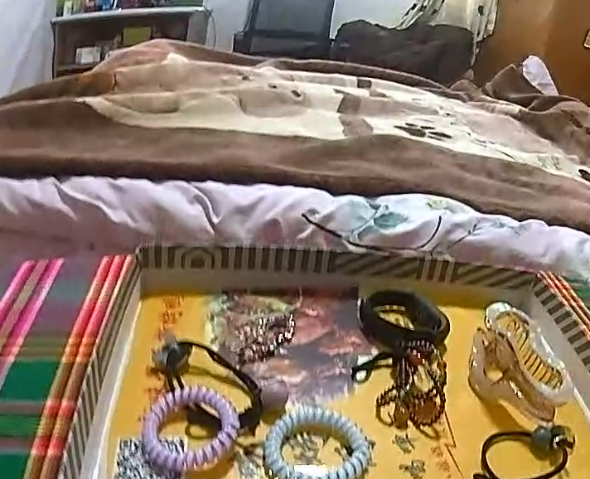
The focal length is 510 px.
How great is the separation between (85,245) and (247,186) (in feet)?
0.779

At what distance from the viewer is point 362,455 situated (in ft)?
0.785

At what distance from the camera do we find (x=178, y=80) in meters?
1.197

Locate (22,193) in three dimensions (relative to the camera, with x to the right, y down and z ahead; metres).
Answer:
(-0.380, -0.091, 0.648)

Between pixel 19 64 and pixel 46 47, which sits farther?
pixel 46 47

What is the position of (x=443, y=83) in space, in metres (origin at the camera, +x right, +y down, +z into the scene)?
(0.695, -0.822, 2.424)

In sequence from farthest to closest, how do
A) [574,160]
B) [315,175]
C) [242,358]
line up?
[574,160] → [315,175] → [242,358]

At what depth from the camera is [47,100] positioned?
850 millimetres

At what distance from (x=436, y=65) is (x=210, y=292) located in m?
2.362

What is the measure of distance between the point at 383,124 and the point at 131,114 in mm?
582

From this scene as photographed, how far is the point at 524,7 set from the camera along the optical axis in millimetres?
2150

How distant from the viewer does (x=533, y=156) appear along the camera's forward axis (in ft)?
4.061

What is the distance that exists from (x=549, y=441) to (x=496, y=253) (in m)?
0.456

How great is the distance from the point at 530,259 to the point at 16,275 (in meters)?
0.647

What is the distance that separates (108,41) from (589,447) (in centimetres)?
276.8

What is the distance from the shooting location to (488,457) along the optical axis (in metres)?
0.254

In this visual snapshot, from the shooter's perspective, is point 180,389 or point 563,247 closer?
point 180,389

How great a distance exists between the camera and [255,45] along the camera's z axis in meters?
2.619

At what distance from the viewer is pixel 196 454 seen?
23.1 cm

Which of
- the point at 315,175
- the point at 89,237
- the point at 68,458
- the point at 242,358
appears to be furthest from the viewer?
the point at 315,175

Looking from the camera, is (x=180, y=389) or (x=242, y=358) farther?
(x=242, y=358)

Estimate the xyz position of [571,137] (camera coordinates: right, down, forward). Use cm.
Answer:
(87.8, -39.6, 150.7)

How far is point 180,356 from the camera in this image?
29.8 centimetres
